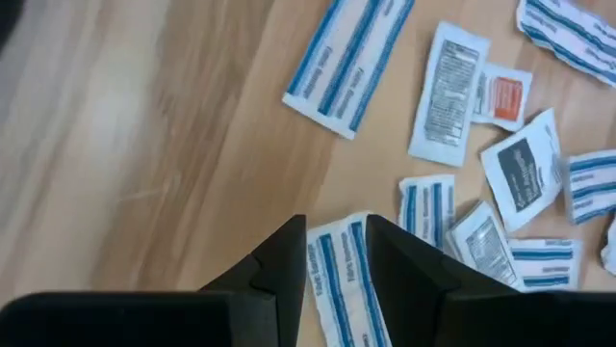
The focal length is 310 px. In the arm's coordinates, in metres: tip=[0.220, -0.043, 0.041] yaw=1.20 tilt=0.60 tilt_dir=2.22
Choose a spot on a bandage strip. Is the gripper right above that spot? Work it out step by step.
Bandage strip: at (339, 280)
Spot straight below the gripper: (313, 230)
Offset right in the picture: about 0.014 m
Offset up in the picture: about -0.022 m
Picture right, in the arm's axes = (cos(yaw), sin(yaw)) = (cos(1.20), sin(1.20)) = (0.362, 0.932)
Picture up, in the arm's axes = (-sin(yaw), cos(yaw)) = (-0.932, 0.362)
Move = offset right * picture right + offset up * picture up = 0.014 * (0.362, 0.932) + (-0.022) * (-0.932, 0.362) = (0.026, 0.005) m
Goal = tip + move = (0.220, -0.043) + (0.026, 0.005) = (0.246, -0.038) m
Distance to move = sqrt(0.026^2 + 0.005^2) = 0.026 m
Lined up (within 0.02 m)? 0.026 >= 0.02, so no
